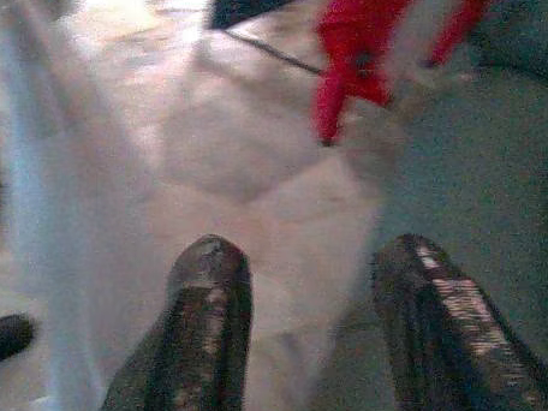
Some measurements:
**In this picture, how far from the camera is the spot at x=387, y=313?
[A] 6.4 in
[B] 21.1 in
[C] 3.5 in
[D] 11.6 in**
[C] 3.5 in

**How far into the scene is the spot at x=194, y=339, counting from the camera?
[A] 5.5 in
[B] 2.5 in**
[B] 2.5 in

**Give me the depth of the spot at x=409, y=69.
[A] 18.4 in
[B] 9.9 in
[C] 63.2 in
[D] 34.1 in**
[D] 34.1 in

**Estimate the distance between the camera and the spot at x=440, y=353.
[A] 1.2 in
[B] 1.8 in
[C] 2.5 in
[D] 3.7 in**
[C] 2.5 in

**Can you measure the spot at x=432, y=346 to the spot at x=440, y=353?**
0.1 in

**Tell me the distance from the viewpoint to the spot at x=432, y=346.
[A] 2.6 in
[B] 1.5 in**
[A] 2.6 in

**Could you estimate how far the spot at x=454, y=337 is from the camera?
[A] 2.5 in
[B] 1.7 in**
[A] 2.5 in

